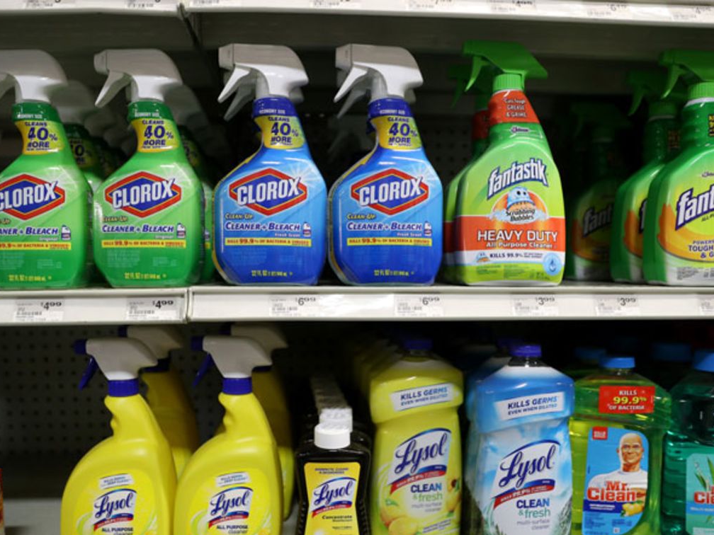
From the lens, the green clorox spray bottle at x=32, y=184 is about 0.74 meters away.
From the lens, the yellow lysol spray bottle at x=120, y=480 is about 0.75 meters away.
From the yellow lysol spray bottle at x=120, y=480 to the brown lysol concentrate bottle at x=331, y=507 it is 0.24 meters.
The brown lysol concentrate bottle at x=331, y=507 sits 0.74 meters from the camera.
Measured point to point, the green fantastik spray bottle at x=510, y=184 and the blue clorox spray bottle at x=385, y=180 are 0.14 meters apart.
